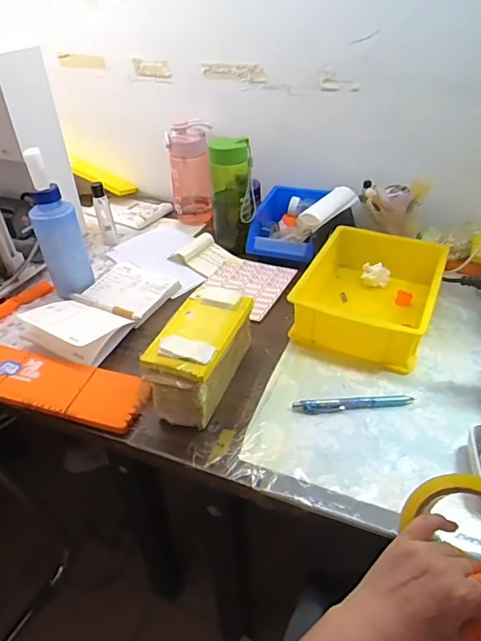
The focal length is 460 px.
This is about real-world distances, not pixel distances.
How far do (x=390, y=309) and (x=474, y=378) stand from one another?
16.1 cm

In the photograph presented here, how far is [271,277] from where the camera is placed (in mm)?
766

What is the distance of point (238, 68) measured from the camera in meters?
0.82

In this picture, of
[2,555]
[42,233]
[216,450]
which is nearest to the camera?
[216,450]

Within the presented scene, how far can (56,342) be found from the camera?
63.3 centimetres

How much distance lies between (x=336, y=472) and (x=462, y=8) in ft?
2.08

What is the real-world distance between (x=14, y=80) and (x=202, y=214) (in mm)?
401

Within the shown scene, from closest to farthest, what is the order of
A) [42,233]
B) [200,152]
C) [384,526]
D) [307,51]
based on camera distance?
[384,526], [42,233], [307,51], [200,152]

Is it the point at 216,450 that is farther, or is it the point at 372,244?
the point at 372,244

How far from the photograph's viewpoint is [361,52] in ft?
2.47

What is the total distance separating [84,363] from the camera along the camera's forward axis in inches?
24.76

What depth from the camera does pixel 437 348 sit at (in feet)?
2.03

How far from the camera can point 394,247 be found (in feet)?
2.29

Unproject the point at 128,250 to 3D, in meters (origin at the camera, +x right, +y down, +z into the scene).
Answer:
(-0.210, -0.132, 0.870)

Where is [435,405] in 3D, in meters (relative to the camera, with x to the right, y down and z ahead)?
(0.228, 0.099, 0.543)

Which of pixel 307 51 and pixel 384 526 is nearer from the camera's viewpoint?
pixel 384 526

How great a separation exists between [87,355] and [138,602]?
609mm

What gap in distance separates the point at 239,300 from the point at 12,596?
87.8cm

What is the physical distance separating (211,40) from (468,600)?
873mm

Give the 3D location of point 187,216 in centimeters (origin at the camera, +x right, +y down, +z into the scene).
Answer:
(-11.0, -21.7, 96.6)

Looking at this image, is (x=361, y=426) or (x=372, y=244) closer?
(x=361, y=426)

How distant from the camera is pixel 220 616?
87.6cm

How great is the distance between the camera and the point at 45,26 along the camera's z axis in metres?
0.91
